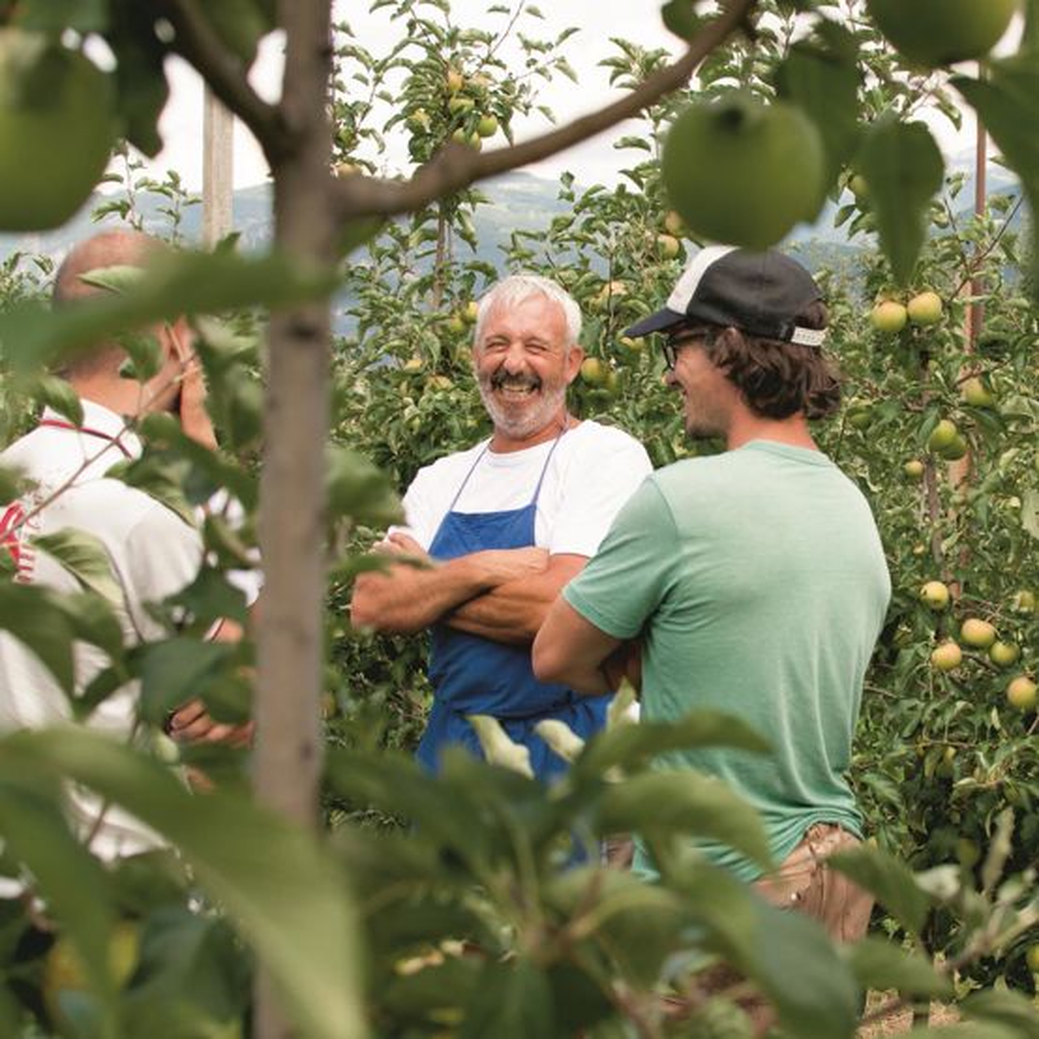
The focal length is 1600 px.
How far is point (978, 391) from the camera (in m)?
4.191
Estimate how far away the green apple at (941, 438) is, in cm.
418.8
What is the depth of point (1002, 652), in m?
4.176
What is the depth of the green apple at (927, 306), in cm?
415.6
